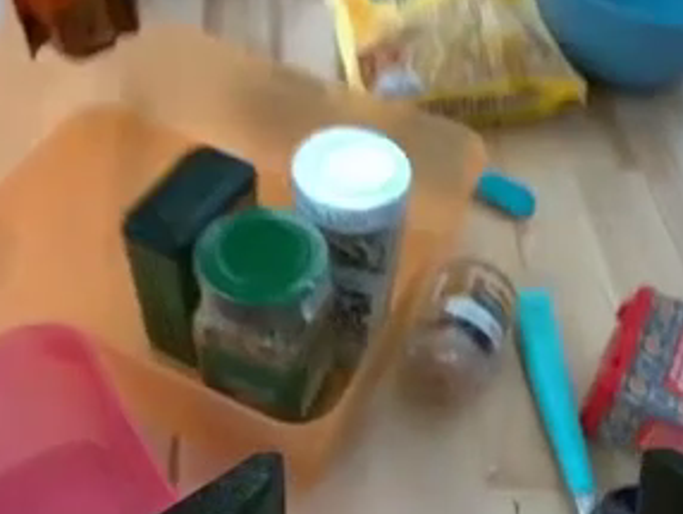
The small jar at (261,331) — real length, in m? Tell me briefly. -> 0.076 m.
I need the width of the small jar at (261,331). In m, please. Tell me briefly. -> Probably around 0.046 m.
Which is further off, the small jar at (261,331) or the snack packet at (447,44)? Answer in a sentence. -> The more distant is the snack packet.
